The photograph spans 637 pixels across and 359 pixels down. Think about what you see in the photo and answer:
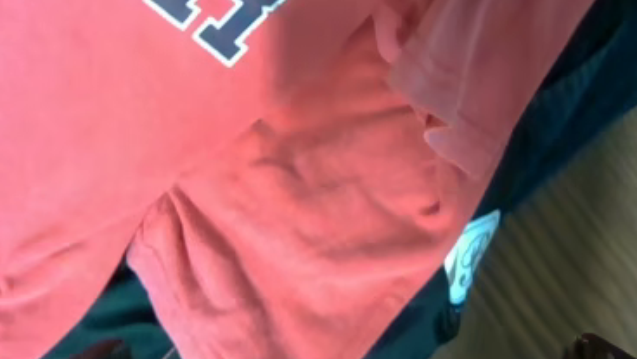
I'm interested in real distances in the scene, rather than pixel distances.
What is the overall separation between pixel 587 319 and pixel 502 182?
0.384 ft

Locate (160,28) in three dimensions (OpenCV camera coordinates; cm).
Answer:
(-5.5, -5.3, 20.0)

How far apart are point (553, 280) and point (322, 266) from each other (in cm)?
14.4

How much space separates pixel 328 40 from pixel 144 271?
0.114 meters

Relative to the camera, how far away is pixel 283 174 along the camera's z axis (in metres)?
0.219

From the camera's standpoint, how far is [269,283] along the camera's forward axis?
0.722 ft

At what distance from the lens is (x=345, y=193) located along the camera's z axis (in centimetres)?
22.1

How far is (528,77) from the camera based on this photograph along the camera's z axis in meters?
0.218

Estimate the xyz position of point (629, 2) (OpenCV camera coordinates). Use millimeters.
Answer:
(141, -80, 244)

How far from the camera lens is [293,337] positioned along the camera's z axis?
0.716 feet

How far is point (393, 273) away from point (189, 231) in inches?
3.16

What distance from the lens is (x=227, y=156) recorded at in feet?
0.706

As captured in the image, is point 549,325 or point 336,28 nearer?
point 336,28

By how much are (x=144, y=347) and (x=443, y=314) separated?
12.8 centimetres

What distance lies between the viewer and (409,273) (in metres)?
0.220

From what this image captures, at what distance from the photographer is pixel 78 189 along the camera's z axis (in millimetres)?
216

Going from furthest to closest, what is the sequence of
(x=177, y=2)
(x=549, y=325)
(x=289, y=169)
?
(x=549, y=325) → (x=289, y=169) → (x=177, y=2)

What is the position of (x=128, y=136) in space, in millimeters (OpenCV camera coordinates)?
(-69, -16, 209)

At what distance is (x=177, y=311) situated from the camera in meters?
0.220

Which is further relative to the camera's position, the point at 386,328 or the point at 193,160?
the point at 386,328

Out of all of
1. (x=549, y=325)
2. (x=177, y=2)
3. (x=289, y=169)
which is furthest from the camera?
(x=549, y=325)

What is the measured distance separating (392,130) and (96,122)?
11.1cm
